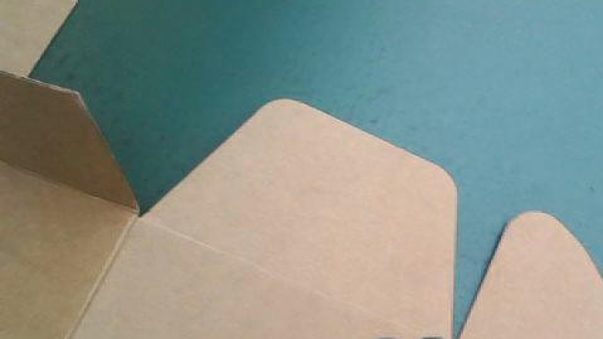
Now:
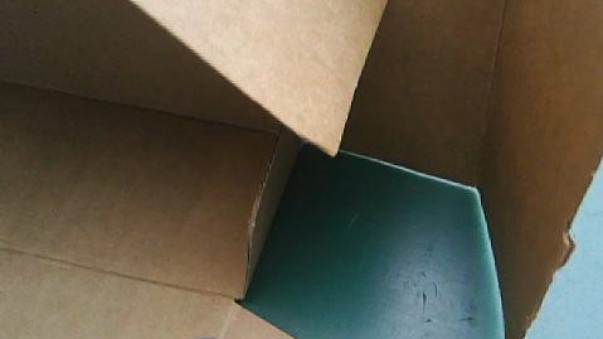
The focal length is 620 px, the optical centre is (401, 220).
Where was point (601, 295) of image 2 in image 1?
out of view
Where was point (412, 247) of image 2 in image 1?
out of view
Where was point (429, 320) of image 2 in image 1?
out of view
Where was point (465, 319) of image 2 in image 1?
out of view
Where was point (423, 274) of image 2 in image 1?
out of view
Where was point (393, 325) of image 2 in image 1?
out of view
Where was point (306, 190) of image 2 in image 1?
out of view
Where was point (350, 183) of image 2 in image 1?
out of view
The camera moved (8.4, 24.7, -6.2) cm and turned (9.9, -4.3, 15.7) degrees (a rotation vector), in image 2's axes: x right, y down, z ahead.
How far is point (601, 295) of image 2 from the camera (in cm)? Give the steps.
Match in image 1: out of view, so can't triangulate
Estimated depth ≈ 30.9 cm
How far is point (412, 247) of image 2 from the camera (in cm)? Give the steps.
Match in image 1: out of view, so can't triangulate
Estimated depth ≈ 32.1 cm
